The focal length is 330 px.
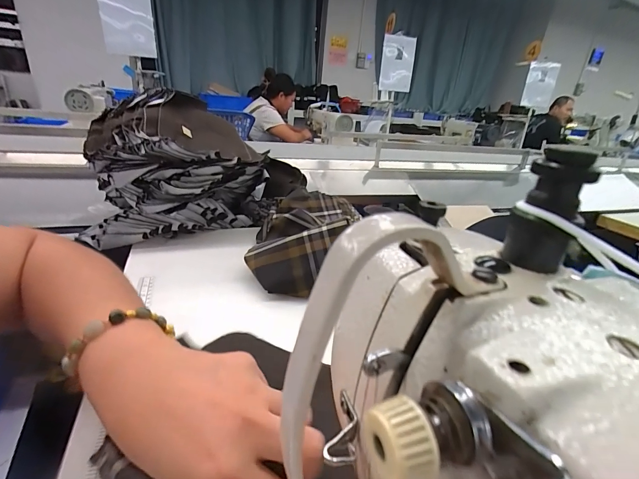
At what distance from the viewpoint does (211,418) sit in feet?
0.603

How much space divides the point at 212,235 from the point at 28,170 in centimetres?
54.7

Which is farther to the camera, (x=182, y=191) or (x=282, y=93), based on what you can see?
(x=282, y=93)

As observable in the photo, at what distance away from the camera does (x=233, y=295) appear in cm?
47.0

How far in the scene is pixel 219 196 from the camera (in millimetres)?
670

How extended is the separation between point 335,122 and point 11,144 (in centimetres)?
151.2

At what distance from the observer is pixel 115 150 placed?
506mm

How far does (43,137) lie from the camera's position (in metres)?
0.819

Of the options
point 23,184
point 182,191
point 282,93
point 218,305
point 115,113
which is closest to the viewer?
point 218,305

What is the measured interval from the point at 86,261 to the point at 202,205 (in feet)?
1.075

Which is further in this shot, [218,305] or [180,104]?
[180,104]

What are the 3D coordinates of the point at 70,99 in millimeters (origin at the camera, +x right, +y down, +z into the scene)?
(-1049, -588, 1378)

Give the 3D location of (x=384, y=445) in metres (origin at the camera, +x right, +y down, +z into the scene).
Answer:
(0.012, 0.039, 0.063)

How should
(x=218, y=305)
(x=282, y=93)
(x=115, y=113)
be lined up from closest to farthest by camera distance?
(x=218, y=305) < (x=115, y=113) < (x=282, y=93)

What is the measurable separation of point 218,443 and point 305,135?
2.031 metres

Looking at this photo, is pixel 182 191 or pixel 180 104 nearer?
pixel 182 191

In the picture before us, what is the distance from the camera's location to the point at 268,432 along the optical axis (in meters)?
0.189

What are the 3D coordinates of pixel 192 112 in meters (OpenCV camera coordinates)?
(-0.266, -0.264, 0.684)

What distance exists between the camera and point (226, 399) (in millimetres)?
194

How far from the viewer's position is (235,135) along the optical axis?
0.672 m

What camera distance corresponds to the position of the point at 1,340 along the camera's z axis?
66.0 cm

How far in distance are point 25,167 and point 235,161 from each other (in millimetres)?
621

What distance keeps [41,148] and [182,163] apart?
562mm
